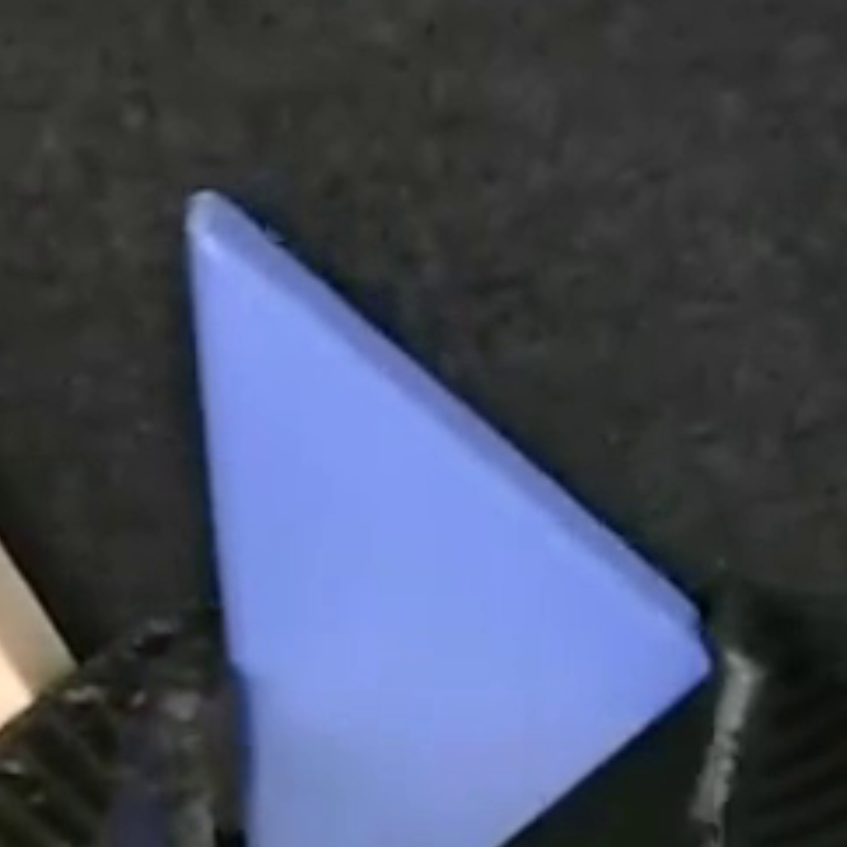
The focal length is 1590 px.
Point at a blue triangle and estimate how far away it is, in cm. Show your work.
Pixel: (453, 642)
Endpoints: (225, 607), (646, 565)
Apparent span = √((646 - 225)² + (607 - 565)²) = 423 px
Real span ≈ 3.1 cm
Depth = focal length · real span / apparent span = 1590 · 3.1 / 423 = 11.7 cm
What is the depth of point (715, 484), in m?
0.12
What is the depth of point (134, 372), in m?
0.11
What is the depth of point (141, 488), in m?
0.12
